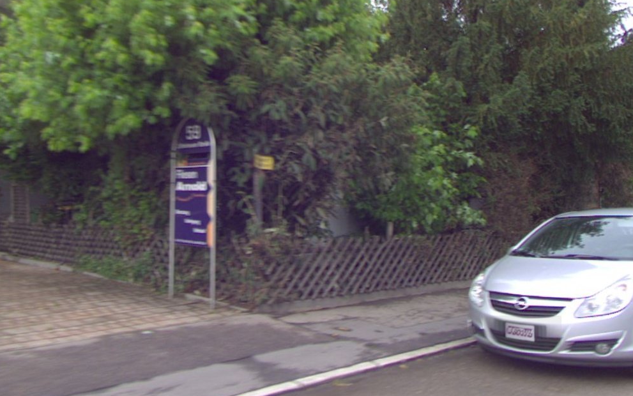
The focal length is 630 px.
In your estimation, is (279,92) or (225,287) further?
(225,287)

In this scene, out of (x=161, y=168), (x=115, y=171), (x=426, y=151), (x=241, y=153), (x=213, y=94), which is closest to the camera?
(x=213, y=94)

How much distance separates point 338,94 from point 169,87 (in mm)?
2105

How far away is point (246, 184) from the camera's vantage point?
27.6ft

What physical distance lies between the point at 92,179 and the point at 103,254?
1.60 meters

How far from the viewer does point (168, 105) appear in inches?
314

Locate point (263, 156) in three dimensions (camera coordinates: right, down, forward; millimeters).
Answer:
(-672, -491, 7862)

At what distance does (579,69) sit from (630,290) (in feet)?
22.9

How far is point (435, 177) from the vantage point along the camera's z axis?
10.6m

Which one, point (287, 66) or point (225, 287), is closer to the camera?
point (287, 66)

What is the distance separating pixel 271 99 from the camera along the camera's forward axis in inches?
312

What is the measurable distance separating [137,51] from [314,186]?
9.63 ft

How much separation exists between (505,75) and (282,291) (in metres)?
7.09

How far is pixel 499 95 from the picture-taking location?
10462mm

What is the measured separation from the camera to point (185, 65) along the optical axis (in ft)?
24.9

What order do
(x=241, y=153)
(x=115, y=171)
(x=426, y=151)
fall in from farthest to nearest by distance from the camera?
1. (x=426, y=151)
2. (x=115, y=171)
3. (x=241, y=153)

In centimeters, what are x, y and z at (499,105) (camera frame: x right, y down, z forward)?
(294, -145, 1074)

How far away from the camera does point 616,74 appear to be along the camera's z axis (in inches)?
455

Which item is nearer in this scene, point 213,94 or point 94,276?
point 213,94

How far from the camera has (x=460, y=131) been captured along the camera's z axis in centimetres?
1118

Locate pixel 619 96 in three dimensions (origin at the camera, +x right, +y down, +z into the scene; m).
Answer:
(5.32, -1.73, 11.90)

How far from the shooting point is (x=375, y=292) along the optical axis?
367 inches

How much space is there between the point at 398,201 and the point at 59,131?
5.56 meters
